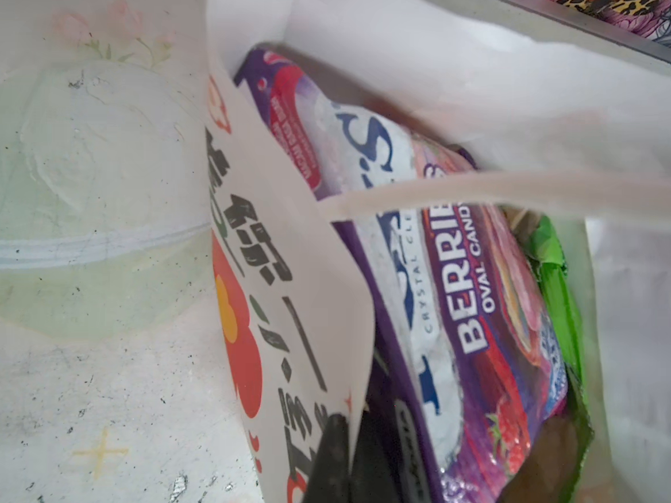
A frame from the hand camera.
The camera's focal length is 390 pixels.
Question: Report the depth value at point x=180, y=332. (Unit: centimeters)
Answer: I'd estimate 30.9 centimeters.

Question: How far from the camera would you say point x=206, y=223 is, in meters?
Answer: I'd estimate 0.316 meters.

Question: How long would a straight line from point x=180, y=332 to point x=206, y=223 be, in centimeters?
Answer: Around 8.0 centimeters, point to point.

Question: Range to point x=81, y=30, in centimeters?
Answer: That's 28.8 centimeters.

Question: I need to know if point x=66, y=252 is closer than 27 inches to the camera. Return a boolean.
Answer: true

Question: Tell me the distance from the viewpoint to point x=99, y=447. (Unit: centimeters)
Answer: Approximately 29.0 centimeters.

